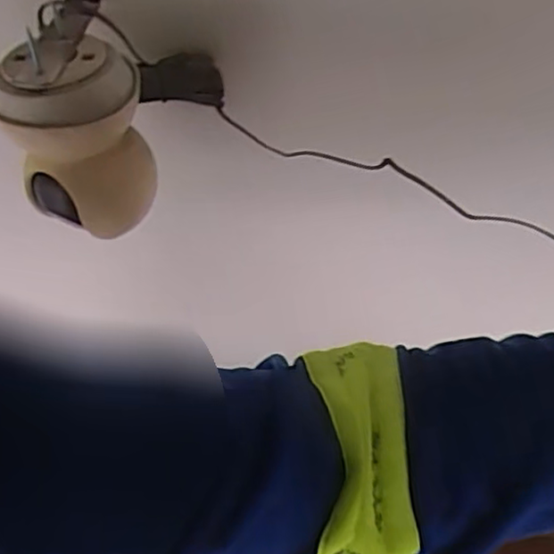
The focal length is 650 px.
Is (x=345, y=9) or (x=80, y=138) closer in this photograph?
(x=80, y=138)

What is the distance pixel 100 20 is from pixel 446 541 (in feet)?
1.066

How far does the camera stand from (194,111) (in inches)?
16.67

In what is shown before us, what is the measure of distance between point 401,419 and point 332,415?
0.108 feet

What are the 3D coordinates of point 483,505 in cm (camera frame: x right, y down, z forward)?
(8.5, 9.4, 26.9)

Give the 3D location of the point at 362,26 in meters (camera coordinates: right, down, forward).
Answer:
(0.058, -0.171, 0.443)

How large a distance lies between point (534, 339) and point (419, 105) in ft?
0.734

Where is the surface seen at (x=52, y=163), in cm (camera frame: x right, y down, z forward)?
(-12.6, -6.4, 36.7)

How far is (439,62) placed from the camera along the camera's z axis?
425 millimetres

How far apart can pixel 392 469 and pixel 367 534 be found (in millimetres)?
28

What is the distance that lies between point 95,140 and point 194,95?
77 millimetres

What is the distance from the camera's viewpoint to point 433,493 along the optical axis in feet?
0.907

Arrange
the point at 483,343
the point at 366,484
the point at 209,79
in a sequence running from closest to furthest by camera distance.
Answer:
the point at 366,484 → the point at 483,343 → the point at 209,79

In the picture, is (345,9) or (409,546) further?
(345,9)

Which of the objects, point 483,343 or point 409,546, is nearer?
point 409,546

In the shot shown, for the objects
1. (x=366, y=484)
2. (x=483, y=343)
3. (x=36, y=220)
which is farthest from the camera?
(x=36, y=220)

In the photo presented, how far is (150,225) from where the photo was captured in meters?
0.537

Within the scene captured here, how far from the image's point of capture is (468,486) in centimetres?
27.2

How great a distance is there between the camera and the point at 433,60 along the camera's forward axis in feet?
1.388

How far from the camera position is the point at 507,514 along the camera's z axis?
266 millimetres

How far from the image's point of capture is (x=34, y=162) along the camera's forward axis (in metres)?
0.369

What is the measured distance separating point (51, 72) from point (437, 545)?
0.290 m

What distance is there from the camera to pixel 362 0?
16.25 inches
